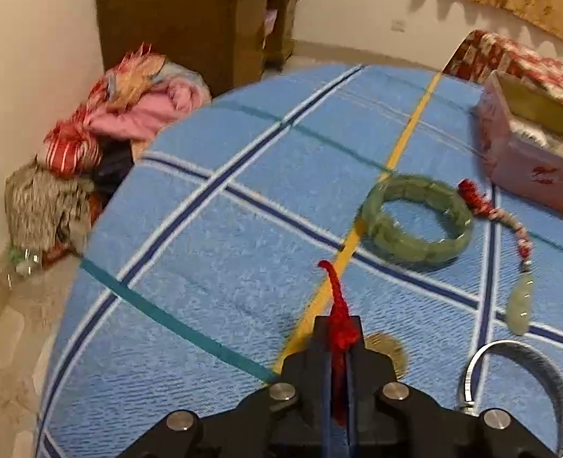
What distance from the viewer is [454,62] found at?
46.04 inches

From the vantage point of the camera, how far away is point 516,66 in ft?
2.199

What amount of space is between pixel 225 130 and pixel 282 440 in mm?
195

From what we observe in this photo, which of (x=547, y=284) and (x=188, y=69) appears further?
(x=188, y=69)

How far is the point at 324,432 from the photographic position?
0.211 feet

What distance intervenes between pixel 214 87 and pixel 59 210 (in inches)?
26.23

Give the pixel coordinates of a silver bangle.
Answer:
[517, 381]

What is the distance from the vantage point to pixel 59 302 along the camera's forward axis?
0.771m

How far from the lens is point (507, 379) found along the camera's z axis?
0.371ft

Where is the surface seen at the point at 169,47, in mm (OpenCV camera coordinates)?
(-414, -629, 988)

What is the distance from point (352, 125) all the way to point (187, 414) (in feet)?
0.733

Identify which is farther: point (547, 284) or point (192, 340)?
point (547, 284)

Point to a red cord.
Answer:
(339, 301)

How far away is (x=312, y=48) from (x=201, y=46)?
1.251 m

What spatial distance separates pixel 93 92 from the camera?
948 millimetres

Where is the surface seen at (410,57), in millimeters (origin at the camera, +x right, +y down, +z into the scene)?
(819, -1167, 1866)

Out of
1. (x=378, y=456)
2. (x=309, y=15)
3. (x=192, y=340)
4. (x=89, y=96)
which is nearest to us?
(x=378, y=456)

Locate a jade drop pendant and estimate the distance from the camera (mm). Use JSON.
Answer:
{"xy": [519, 306], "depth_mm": 140}

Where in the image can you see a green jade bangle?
(415, 220)

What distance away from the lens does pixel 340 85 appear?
0.926 ft

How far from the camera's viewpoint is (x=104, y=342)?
0.380 ft

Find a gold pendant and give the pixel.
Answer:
(386, 349)
